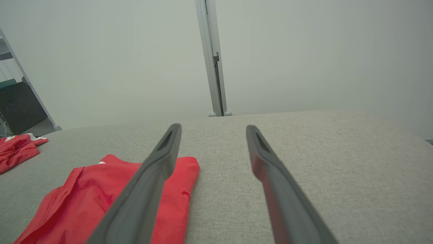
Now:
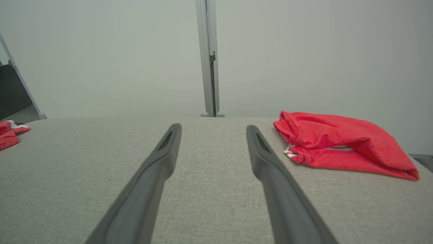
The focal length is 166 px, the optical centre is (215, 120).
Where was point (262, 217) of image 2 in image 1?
hidden
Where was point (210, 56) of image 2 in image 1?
[214, 57]
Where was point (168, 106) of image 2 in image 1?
[176, 110]
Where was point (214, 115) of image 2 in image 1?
[222, 114]
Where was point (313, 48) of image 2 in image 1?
[316, 40]
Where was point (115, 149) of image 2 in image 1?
[130, 153]
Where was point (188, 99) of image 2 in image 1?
[195, 101]
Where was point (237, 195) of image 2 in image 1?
[250, 189]
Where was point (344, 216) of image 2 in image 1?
[359, 202]
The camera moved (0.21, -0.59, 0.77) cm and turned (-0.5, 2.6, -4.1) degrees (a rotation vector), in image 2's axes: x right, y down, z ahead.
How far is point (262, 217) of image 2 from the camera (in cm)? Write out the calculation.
Match in image 1: hidden, so can't triangulate
Depth by eye ≈ 19.8 cm
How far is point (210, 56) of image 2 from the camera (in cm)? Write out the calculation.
Match in image 1: (214, 57)
Lens distortion: small
With the camera's turn undone = (214, 57) rotated by (0.5, -2.6, 4.1) degrees = (211, 55)
Parallax in x = 211 − 210 = 1 px, too small to triangulate
Depth by eye ≈ 65.4 cm
